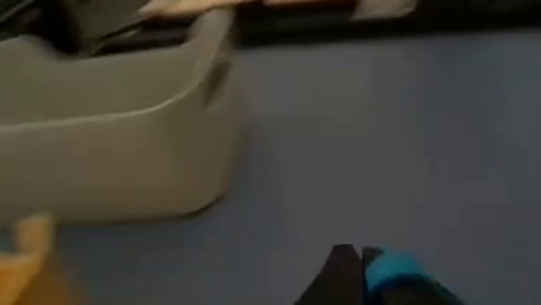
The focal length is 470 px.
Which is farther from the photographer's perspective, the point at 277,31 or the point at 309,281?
the point at 277,31

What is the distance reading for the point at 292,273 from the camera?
24.7cm

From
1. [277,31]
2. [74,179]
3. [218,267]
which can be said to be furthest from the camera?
[277,31]

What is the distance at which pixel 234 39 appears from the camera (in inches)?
19.82

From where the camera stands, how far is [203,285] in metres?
0.256

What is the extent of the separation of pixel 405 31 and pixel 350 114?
135 millimetres

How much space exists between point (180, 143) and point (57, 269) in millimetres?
96

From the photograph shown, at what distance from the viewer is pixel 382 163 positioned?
301mm

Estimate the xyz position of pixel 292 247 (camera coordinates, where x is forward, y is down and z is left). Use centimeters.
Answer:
(26.2, 5.4, -1.3)

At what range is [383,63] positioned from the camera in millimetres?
407

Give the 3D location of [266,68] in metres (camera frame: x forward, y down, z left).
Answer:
(0.446, -0.076, 0.003)

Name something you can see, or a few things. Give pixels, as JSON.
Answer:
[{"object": "blue rubber band", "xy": [401, 269]}]

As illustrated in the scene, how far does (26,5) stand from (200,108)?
6.945 ft

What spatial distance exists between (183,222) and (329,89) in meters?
0.168

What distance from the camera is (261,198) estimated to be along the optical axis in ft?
0.992

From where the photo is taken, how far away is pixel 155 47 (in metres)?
0.520

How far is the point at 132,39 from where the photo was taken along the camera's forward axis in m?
0.528

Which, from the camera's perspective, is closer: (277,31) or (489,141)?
(489,141)
